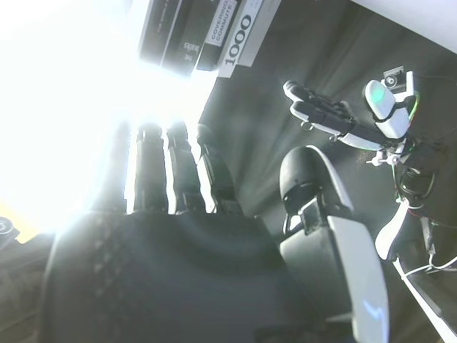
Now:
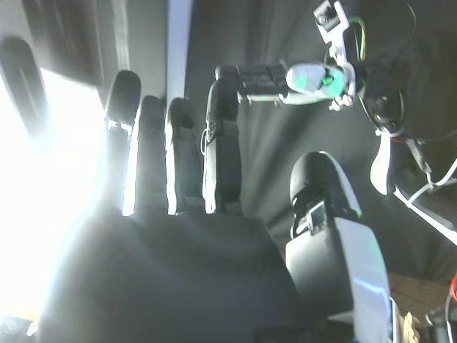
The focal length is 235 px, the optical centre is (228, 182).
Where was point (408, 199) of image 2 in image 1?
[405, 272]
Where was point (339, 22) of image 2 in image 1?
[404, 89]
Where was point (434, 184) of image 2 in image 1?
[433, 266]
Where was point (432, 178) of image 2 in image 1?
[433, 260]
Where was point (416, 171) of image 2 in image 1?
[420, 250]
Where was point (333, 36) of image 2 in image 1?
[395, 99]
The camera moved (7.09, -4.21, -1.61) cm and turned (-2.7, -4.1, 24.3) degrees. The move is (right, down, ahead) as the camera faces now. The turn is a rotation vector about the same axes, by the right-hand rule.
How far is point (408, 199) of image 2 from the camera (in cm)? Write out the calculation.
Same point in image 1: (405, 272)
Lens distortion: too large to triangulate
Depth: about 44.7 cm
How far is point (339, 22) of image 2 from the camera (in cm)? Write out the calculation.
Same point in image 1: (404, 89)
Lens distortion: too large to triangulate
Depth: about 48.7 cm
